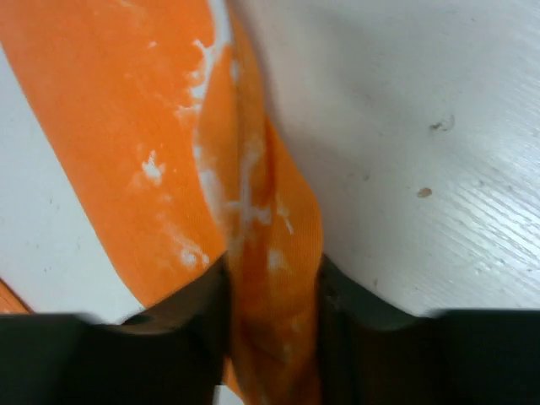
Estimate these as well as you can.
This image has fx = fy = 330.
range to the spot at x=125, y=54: 16.6 cm
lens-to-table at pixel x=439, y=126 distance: 11.9 cm
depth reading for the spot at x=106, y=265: 21.7 cm
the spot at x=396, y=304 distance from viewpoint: 14.0 cm
